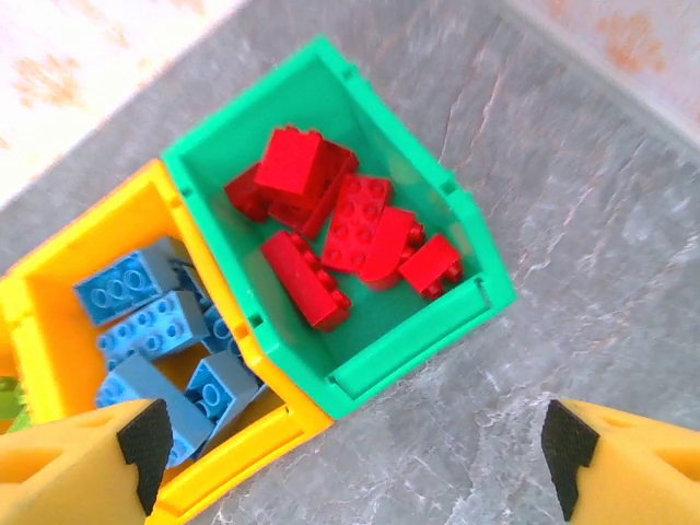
> Hmm, which would you say is smaller in real life, the green container at (423, 330) or the red lego at (312, 289)?
the red lego
> In this photo, with respect to the green container at (423, 330), does the red lego at (312, 289) appear left or right?
left
> Can you confirm whether the light blue brick at (168, 325) is wider than 1 cm? Yes or no?
yes
> Find the green container at (423, 330) in the image. Is the light blue brick at (168, 325) to the right or left of it?
left
